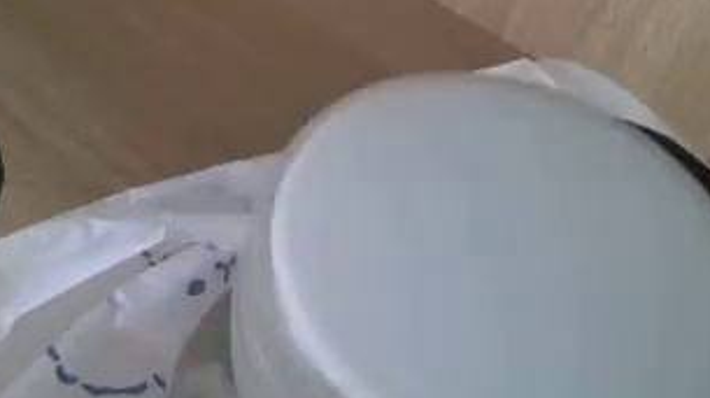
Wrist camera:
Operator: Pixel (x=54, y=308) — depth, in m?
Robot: 0.192 m
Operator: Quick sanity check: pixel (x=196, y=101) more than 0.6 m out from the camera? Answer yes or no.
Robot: no
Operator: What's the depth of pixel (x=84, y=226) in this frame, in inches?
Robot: 7.7 in
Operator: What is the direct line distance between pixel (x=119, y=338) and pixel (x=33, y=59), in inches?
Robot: 6.7 in
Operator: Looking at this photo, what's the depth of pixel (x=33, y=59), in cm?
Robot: 31.7 cm
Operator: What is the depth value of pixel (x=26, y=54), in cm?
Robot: 31.9 cm
